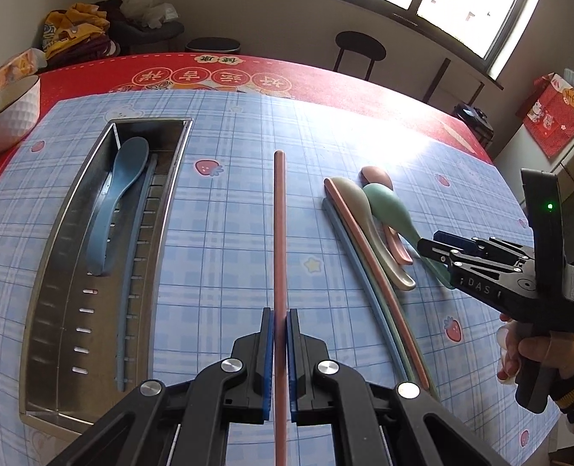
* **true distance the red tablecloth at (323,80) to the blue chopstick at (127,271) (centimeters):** 50.0
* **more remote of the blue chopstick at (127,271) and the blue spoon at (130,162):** blue spoon
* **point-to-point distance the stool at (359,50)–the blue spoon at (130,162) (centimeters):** 120.4
